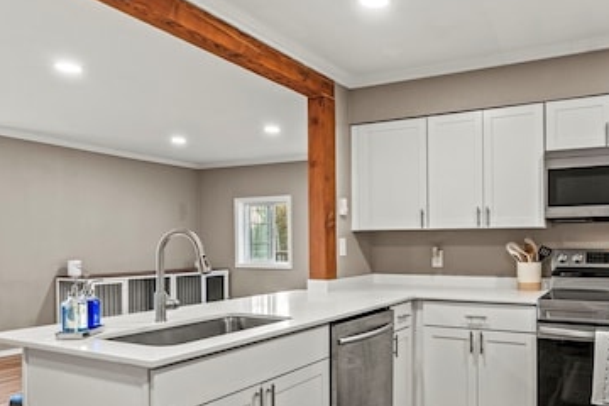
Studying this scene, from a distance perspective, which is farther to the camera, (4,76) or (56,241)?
(56,241)

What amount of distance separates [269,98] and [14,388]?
10.9 feet

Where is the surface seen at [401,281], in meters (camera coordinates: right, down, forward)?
(0.75, 0.61, 3.84)

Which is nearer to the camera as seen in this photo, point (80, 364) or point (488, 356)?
point (80, 364)

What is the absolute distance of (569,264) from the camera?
9.93 feet

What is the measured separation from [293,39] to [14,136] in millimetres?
4359

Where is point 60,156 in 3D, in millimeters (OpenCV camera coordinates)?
(-2853, -507, 6841)

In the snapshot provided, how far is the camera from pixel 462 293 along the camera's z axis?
3043 mm

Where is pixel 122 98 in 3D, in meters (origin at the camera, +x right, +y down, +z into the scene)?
(-1.52, -0.86, 4.90)

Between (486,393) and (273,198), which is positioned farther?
(273,198)

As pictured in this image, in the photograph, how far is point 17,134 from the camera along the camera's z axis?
20.8 feet

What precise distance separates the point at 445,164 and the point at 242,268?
16.7 feet

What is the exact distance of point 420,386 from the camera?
3.01 metres

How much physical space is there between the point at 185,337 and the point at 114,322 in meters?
0.28

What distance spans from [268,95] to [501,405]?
10.3 feet

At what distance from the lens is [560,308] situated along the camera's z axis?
250 cm

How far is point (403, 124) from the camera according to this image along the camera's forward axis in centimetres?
370

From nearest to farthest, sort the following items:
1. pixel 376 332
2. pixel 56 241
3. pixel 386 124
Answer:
1. pixel 376 332
2. pixel 386 124
3. pixel 56 241

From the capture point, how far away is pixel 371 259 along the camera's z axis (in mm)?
4020

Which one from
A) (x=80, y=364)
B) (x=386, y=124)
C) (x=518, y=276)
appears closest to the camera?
(x=80, y=364)

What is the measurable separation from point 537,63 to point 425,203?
116 cm

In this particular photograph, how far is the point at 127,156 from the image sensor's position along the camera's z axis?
756 centimetres

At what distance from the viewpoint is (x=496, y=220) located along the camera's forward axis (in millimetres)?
3230
